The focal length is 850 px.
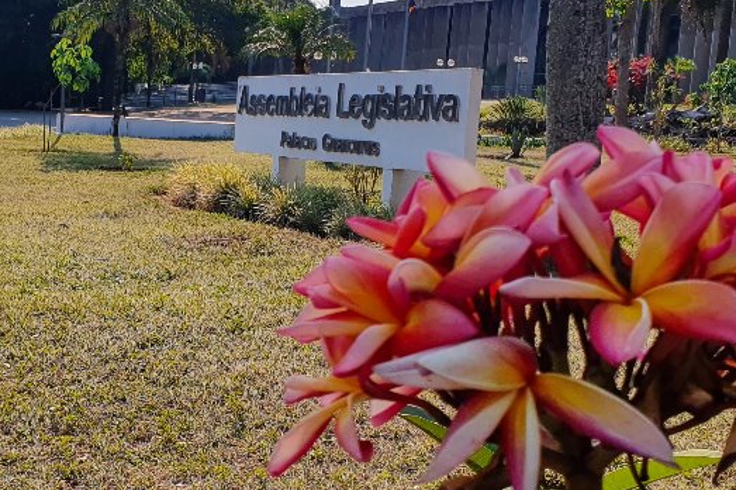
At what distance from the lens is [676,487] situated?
2804 millimetres

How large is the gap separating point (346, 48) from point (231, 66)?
2699 cm

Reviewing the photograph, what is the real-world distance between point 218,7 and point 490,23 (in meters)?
11.9

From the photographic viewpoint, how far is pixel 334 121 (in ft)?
27.8

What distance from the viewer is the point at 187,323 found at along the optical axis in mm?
4474

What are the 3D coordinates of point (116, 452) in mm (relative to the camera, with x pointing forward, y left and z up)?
(2950, 865, -712)

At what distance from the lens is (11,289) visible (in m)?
5.05

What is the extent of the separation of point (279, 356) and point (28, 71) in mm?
33736

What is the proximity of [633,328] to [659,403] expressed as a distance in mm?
103

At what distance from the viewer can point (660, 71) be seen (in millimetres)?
23883

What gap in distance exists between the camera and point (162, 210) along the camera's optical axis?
8.60 meters

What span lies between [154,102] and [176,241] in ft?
111

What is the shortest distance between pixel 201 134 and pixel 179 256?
15178 millimetres

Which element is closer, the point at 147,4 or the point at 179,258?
the point at 179,258

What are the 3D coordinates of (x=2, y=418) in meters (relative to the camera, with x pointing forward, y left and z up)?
(3.19, 1.36, -0.64)

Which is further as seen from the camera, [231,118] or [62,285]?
[231,118]

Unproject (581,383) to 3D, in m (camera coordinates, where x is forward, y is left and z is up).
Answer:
(0.44, -0.11, -0.07)

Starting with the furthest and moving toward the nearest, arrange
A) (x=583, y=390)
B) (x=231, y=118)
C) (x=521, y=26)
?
(x=521, y=26)
(x=231, y=118)
(x=583, y=390)

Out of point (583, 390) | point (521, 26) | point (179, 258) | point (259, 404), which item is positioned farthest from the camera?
point (521, 26)

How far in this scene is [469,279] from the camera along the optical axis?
46 centimetres

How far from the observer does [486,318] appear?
1.70 ft

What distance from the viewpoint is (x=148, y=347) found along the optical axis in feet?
13.4

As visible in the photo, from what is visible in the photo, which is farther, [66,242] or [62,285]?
[66,242]
